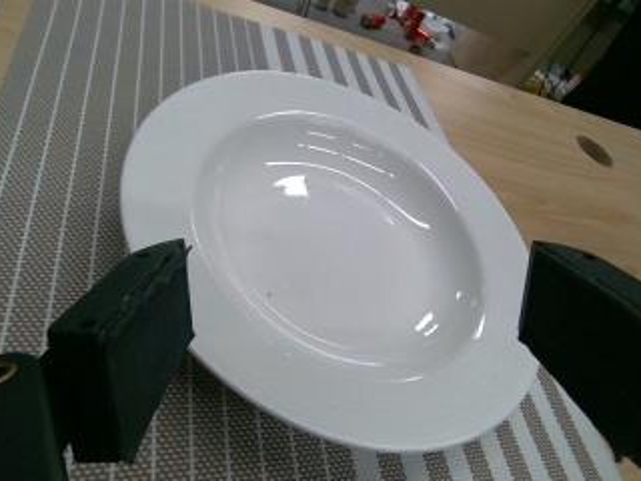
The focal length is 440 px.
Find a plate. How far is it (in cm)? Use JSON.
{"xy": [357, 263], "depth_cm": 23.8}
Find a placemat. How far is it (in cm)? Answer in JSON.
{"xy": [111, 55], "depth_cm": 25.8}
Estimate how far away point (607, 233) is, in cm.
37.6
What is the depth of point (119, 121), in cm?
23.1
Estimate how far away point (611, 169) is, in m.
0.47
